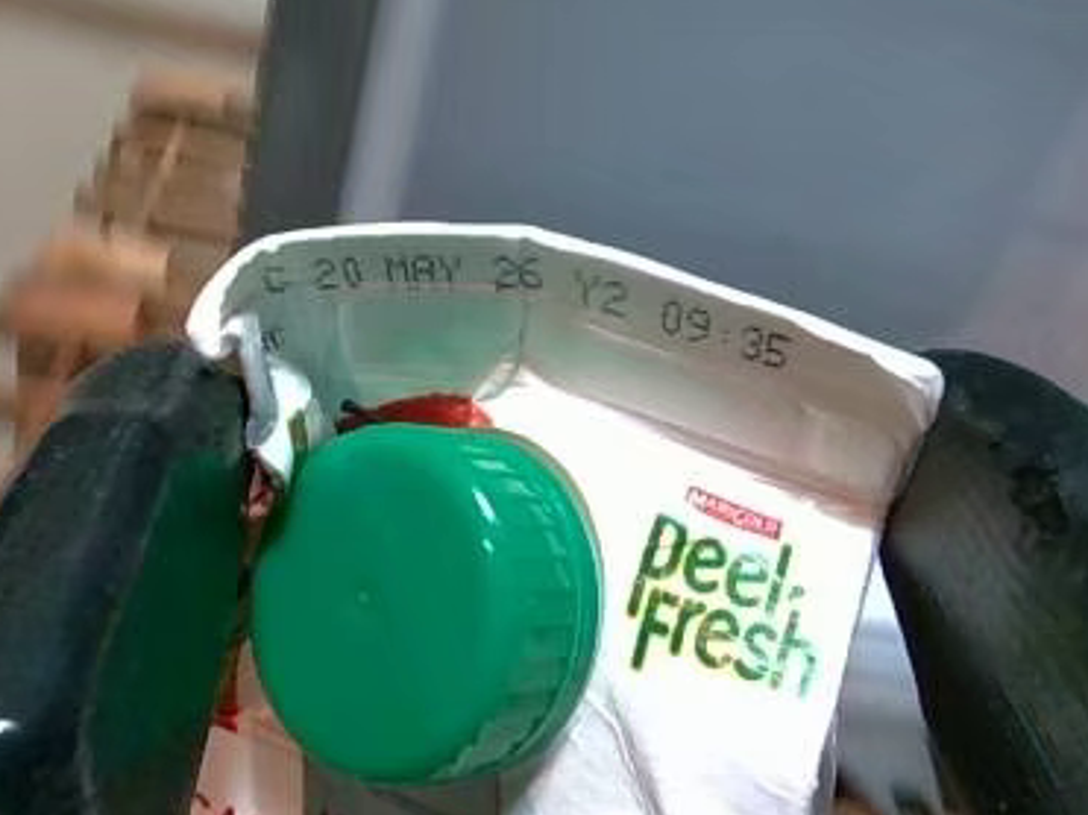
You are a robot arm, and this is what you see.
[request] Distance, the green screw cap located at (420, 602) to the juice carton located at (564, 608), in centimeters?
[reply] ~1.0 centimeters
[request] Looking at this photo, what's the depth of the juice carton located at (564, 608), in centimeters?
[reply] Estimated at 8.5 centimeters.
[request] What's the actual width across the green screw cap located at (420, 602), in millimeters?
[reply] 26 millimeters, roughly.
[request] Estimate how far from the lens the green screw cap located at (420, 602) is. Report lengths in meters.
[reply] 0.083 meters, roughly.
